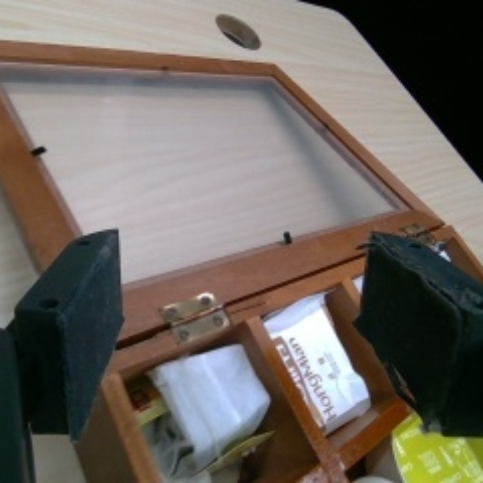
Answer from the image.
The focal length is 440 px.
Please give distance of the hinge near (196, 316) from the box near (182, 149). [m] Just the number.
0.153
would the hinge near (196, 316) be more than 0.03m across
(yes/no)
no
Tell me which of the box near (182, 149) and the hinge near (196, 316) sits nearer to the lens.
hinge
